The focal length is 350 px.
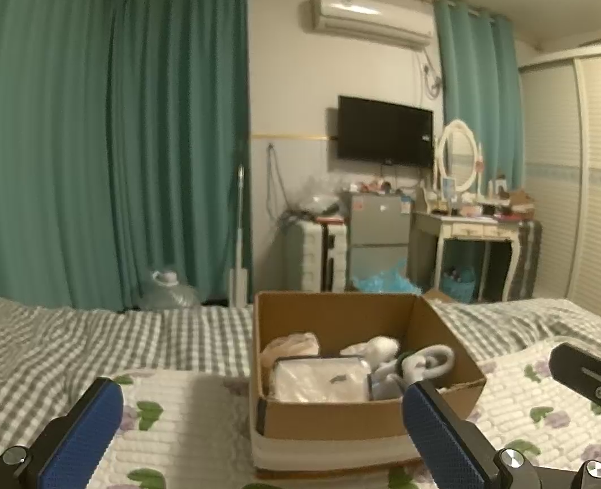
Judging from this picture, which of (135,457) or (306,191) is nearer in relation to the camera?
(135,457)

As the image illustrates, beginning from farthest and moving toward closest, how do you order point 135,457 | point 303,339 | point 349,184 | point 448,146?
point 448,146
point 349,184
point 303,339
point 135,457

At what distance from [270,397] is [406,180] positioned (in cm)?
228.6

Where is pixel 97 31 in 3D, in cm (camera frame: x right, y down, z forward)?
(-114.2, -132.8, 154.9)

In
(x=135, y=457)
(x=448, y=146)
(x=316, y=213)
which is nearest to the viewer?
(x=135, y=457)

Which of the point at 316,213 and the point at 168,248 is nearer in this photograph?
the point at 316,213

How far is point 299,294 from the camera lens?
0.41 meters

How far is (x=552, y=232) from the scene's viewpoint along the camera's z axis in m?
2.20

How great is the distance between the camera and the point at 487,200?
7.384 feet

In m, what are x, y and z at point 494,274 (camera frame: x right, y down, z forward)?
(1.498, 0.188, 2.386)

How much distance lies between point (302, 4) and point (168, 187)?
1.57 meters

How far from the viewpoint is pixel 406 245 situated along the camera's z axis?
2046mm

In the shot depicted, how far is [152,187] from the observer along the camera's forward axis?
2057 mm

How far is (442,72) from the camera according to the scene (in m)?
2.29

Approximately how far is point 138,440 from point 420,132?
2.41 metres

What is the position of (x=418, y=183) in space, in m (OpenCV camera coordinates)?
(0.833, -0.439, 2.355)

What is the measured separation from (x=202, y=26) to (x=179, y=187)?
44.48 inches

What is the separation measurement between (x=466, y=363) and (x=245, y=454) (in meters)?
0.24

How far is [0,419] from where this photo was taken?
0.22 m

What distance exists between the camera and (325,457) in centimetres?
25.8

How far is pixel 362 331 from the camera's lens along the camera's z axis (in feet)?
1.44

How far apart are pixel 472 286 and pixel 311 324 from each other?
6.803 feet

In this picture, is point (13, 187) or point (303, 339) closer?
point (303, 339)
